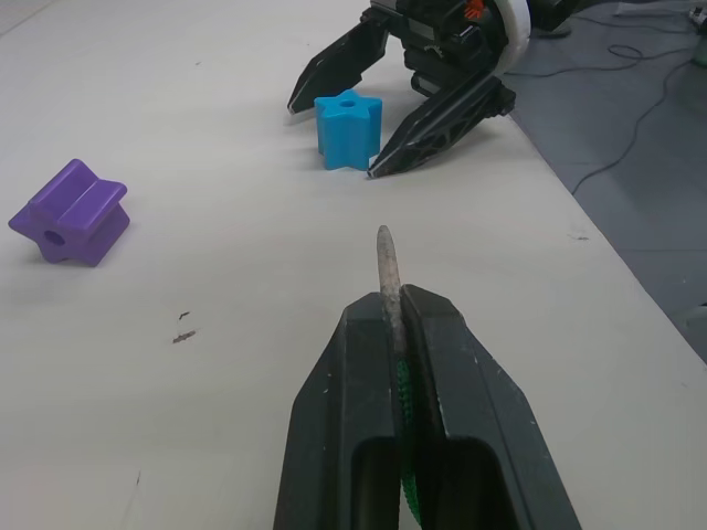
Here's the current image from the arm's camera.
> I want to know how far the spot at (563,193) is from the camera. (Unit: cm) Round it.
20cm, roughly.
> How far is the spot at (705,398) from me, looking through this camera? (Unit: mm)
Looks like 125mm.
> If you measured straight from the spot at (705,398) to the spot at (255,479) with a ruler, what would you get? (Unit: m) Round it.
Close to 0.13m.
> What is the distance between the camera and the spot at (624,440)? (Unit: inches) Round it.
I'd say 5in.
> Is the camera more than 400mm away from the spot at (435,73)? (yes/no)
no
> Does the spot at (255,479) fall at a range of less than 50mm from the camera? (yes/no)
no
